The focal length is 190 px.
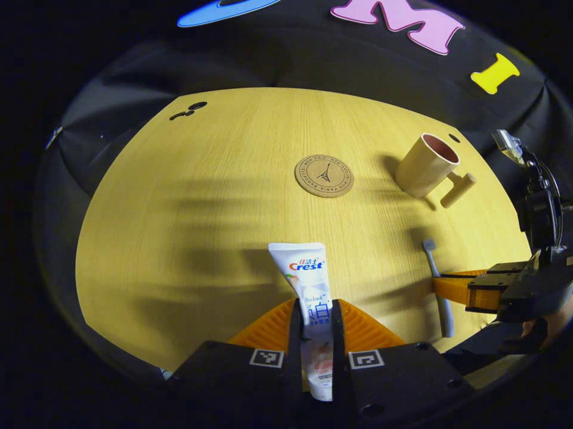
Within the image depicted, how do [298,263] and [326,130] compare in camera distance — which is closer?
[298,263]

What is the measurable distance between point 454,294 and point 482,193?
38.6cm

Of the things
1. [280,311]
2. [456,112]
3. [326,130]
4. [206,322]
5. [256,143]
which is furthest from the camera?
[456,112]

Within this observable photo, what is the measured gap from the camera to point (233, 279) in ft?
0.63

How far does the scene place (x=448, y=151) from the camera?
8.43 inches

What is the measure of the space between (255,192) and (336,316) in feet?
0.65

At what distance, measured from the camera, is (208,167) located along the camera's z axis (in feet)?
0.90

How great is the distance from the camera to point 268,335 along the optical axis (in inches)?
3.28

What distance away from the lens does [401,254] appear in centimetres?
21.4

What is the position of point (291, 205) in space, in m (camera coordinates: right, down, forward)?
(0.006, -0.013, 0.245)

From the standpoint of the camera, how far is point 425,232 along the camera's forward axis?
0.763 feet

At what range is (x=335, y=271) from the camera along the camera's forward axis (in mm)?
201

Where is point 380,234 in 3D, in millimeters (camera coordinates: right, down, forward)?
(123, 30, 229)

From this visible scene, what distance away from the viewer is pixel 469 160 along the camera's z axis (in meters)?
0.37

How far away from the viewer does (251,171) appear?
0.27m

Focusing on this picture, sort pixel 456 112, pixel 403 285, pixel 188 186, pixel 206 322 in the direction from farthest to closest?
pixel 456 112 > pixel 188 186 > pixel 403 285 > pixel 206 322

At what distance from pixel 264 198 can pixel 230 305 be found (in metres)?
0.15

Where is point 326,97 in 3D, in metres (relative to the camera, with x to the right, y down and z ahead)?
(0.098, -0.390, 0.453)

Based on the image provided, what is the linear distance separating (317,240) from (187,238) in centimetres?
15.9

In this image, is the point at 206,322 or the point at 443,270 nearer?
the point at 206,322

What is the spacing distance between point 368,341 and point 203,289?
175 millimetres

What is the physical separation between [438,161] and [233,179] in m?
0.29

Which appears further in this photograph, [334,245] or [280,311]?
[334,245]
